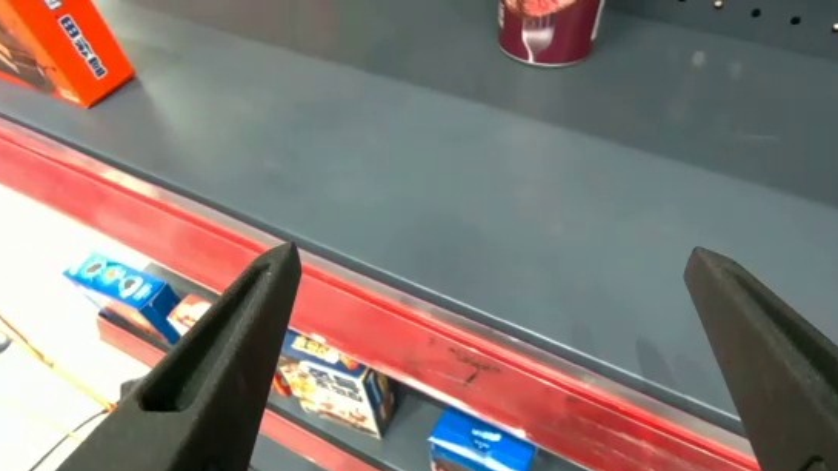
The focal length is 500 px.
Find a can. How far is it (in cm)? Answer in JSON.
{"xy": [549, 28], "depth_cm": 33.6}
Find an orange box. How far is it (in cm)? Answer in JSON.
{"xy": [43, 45], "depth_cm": 28.3}
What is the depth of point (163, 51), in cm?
35.9
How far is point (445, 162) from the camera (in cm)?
30.0
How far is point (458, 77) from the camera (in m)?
0.349
